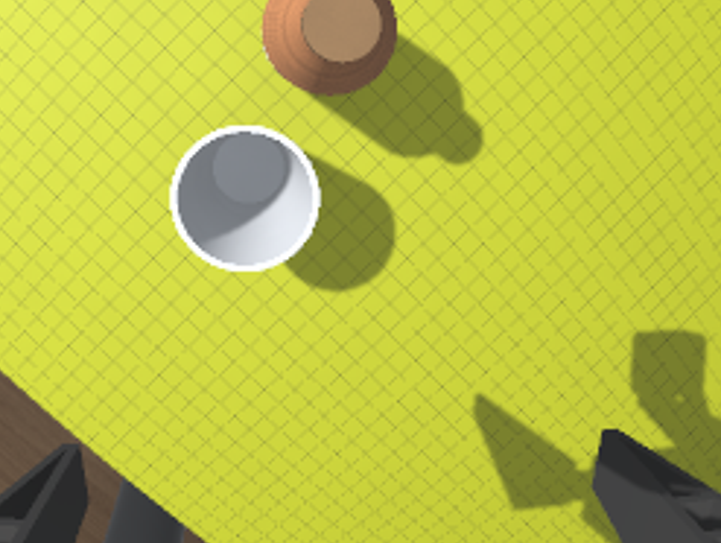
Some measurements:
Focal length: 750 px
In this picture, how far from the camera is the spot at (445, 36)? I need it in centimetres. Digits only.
44
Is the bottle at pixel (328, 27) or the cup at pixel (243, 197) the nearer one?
bottle
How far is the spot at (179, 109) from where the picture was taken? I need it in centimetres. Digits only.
43
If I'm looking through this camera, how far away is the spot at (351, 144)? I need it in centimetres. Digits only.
45
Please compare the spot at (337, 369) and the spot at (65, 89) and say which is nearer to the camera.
spot at (65, 89)
